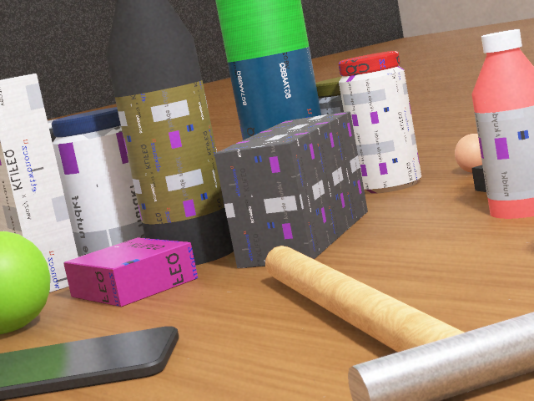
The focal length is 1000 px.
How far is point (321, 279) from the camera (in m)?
0.634
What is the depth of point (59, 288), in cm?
85.3
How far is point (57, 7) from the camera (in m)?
3.692
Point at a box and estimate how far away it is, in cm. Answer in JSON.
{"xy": [130, 271], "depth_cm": 75.9}
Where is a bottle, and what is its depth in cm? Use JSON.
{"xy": [506, 125], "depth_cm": 78.0}
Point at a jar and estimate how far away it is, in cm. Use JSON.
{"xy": [380, 121], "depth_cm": 98.9}
